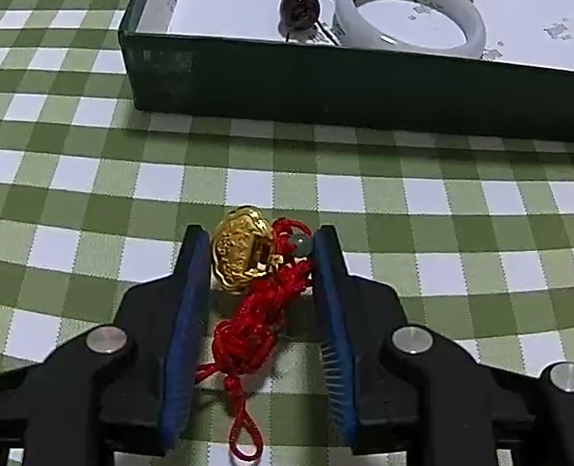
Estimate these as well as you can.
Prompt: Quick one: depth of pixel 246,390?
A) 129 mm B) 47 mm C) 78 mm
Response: A)

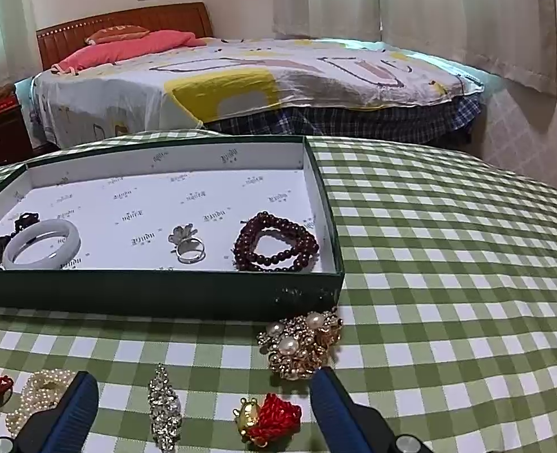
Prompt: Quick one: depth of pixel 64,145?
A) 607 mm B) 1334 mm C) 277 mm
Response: B)

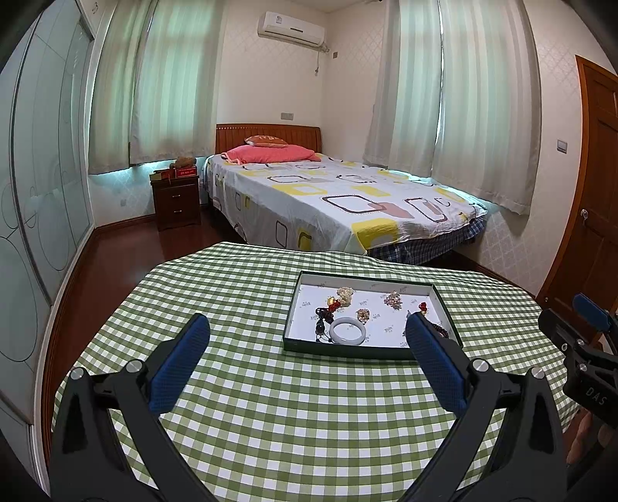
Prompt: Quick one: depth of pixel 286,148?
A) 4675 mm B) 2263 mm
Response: B)

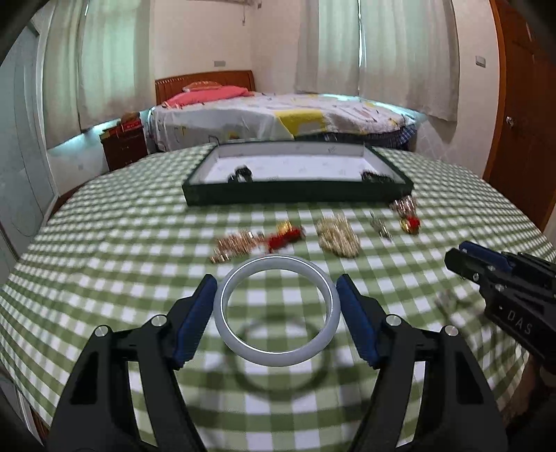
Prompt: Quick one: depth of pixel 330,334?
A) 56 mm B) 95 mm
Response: B)

